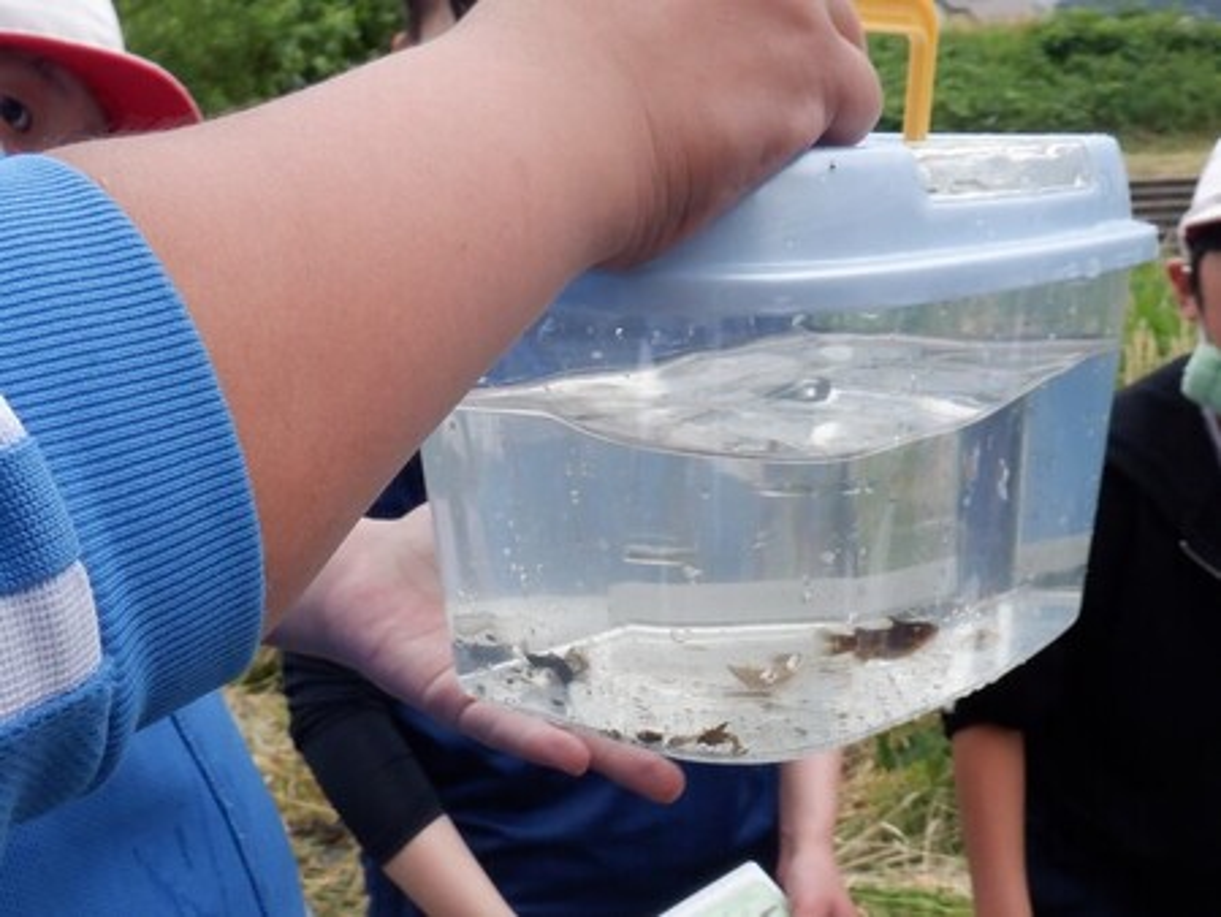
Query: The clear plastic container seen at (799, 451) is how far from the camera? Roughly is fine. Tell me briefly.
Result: Somewhere near 0.76 m.
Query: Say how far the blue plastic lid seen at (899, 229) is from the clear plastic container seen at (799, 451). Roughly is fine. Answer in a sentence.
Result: It comes to 0.07 m.
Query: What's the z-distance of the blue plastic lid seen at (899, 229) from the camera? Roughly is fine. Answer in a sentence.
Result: I'd estimate 0.73 m.
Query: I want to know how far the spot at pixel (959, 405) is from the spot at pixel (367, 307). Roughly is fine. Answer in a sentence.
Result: That's roughly 0.23 m.
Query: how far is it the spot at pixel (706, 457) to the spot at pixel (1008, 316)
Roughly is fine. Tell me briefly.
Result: Roughly 0.10 m in a straight line.
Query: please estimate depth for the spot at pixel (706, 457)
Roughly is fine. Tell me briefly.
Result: Estimated at 0.76 m.
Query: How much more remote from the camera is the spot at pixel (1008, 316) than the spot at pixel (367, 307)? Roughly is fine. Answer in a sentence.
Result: The spot at pixel (1008, 316) is farther by 0.16 m.
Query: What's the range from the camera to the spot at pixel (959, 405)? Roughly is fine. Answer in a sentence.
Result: I'd say 0.79 m.
